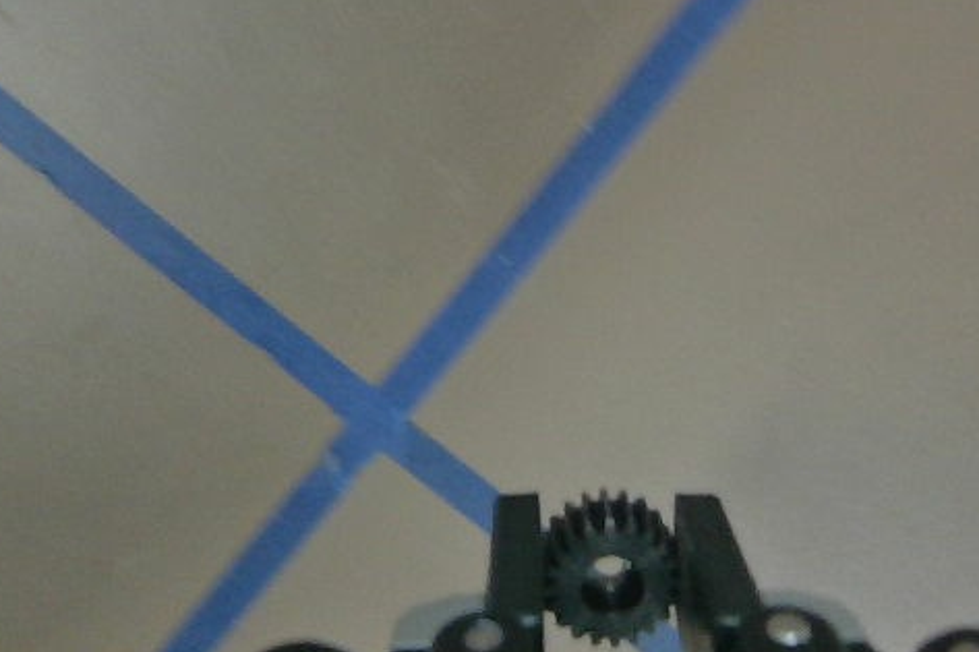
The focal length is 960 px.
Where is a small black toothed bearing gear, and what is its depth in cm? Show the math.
Pixel: (607, 549)
Edges: (611, 497), (611, 642)
Size in pixels = 642 - 497 = 145 px
Actual size ≈ 2.2 cm
Distance from the camera = focal length × actual size / size in pixels = 960 × 2.2 / 145 = 14.6 cm
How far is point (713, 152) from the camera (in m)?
0.211
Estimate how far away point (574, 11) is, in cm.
20.8
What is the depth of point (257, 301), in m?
0.217
